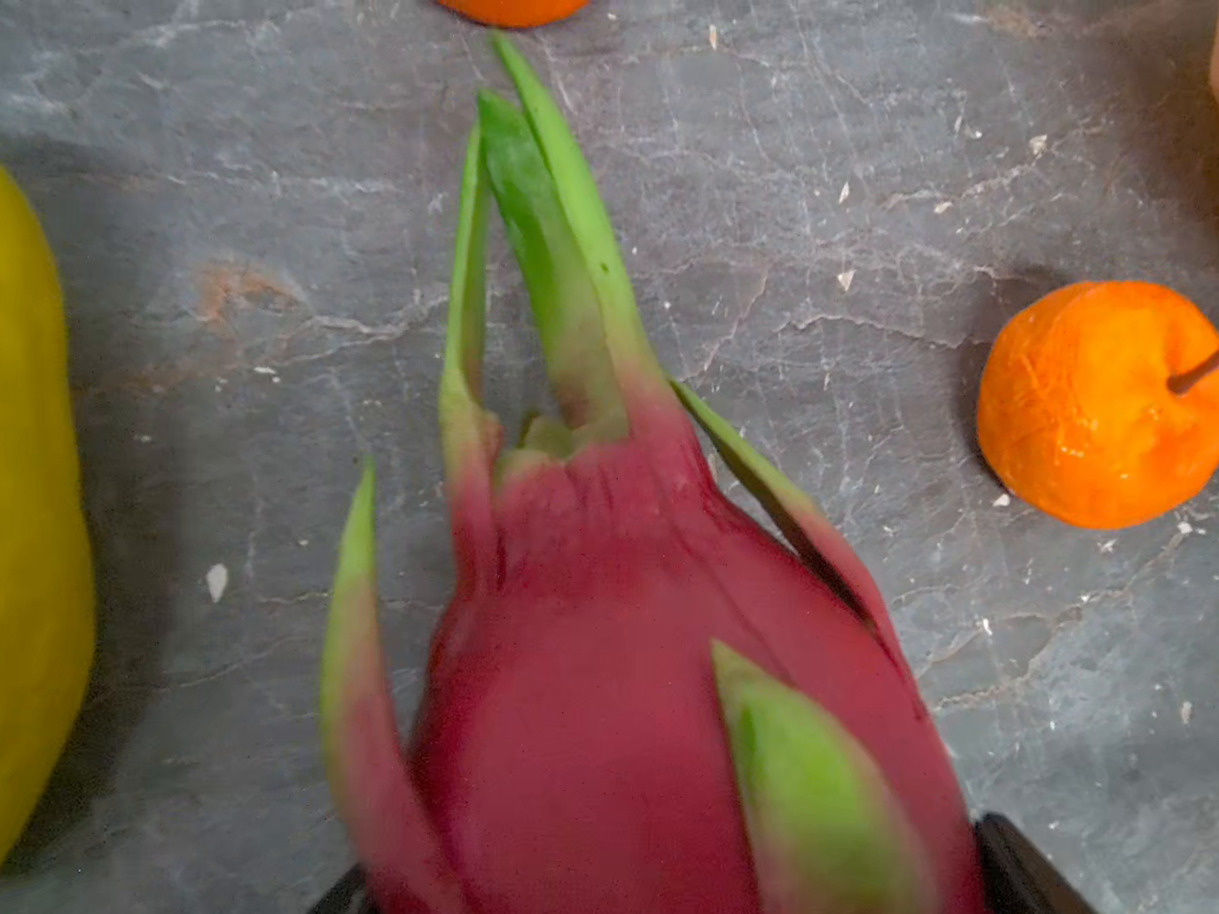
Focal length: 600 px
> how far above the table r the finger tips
0.049m.
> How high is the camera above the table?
0.145m.
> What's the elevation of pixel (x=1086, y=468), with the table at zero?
0.032m.
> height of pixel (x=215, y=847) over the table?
0.000m.
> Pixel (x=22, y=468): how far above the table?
0.024m.
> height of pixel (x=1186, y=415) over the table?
0.042m.
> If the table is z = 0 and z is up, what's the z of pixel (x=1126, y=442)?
0.038m.
